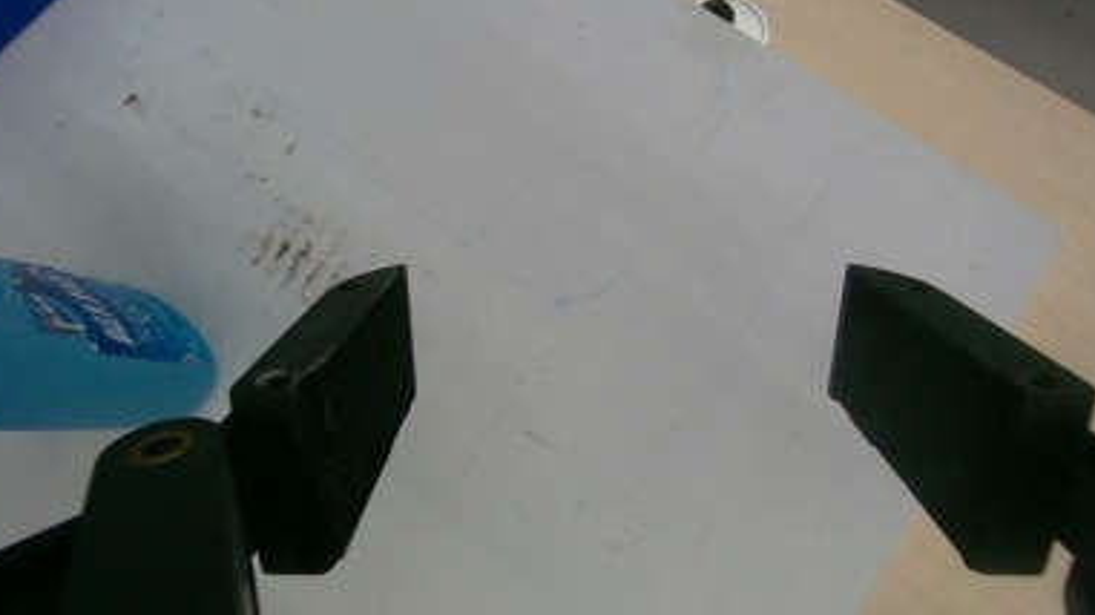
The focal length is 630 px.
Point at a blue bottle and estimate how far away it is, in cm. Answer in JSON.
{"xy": [81, 354], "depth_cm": 24.0}
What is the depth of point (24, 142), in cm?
36.3
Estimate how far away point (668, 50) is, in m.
0.38
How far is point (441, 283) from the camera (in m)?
0.34
